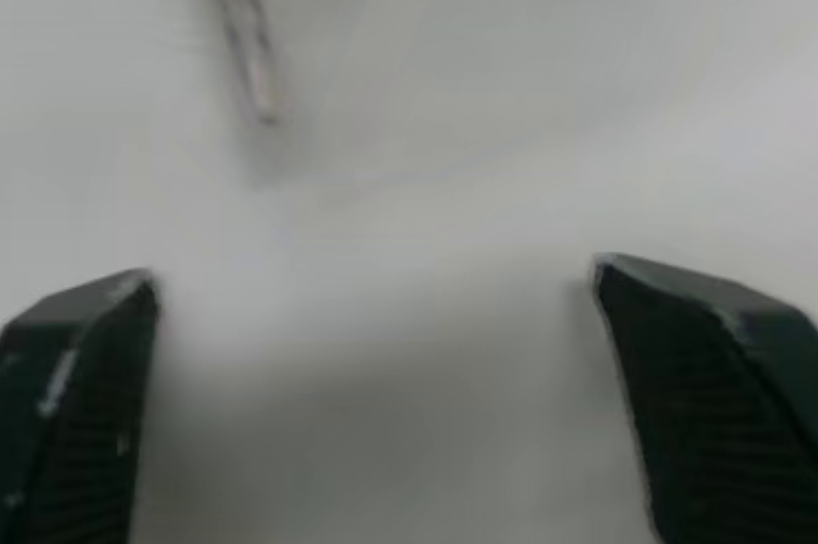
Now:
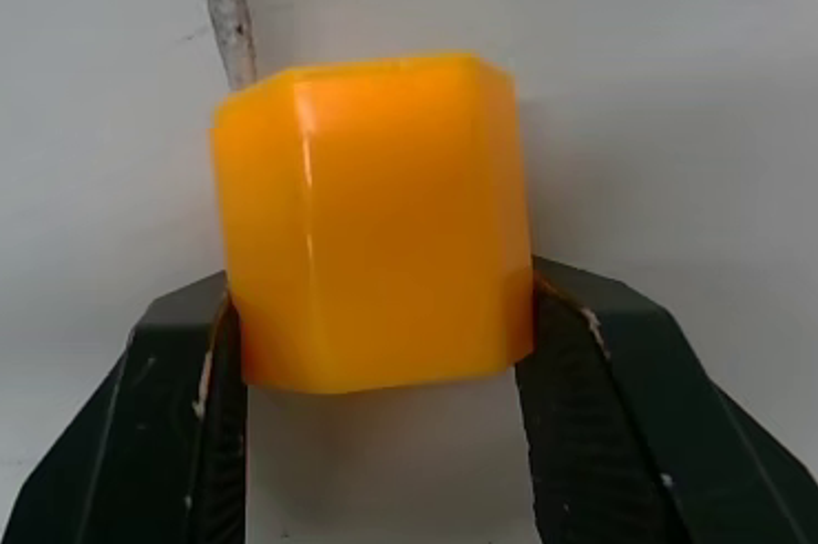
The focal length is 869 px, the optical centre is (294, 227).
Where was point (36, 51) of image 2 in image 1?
[177, 222]
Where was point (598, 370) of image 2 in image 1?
on the gripper
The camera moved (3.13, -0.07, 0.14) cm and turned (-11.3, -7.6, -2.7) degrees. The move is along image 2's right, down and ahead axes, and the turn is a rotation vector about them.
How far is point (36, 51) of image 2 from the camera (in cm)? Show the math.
In image 1: (177, 222)
Lens distortion: small
Without the rotation = (177, 222) rotated by (11.3, 7.6, 2.7) degrees = (297, 46)
Disparity in x = 297 - 36 = 261 px
Pixels from centre = 297 - 294 = 3 px
Depth = (focal length × move right - pixels from centre × move ahead) / disparity = (869 × 3.13 - 3 × 0.14) / 261 = (2719.97 - 0.42) / 261 = 2719.55 / 261 = 10.4 cm
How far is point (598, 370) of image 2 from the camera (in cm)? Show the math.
In image 1: it moves with the camera, so can't triangulate
Depth by eye ≈ 7.1 cm
